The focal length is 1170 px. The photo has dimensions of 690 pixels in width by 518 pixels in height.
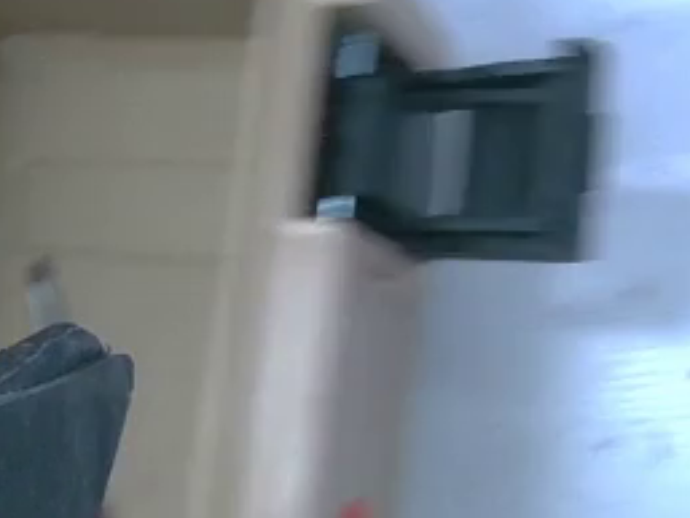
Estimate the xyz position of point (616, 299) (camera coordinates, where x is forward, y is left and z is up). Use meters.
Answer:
(0.396, -0.095, -0.014)

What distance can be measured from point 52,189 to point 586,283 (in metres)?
0.19

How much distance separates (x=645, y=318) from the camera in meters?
0.39

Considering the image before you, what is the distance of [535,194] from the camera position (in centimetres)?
27.9

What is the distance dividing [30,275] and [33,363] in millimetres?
306

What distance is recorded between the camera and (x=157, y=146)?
1.385 ft

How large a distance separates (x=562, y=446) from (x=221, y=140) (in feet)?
0.52

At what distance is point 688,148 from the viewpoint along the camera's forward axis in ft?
1.30

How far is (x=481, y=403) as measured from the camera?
1.326 feet

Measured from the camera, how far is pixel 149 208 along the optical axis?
42.0 cm

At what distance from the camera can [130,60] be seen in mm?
429

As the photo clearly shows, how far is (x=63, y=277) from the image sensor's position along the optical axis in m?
0.43

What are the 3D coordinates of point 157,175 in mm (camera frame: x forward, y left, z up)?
(421, 64, 30)

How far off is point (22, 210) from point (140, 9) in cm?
8.9

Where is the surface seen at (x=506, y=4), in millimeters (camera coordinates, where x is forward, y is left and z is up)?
(429, -62, 95)

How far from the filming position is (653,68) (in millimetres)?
406
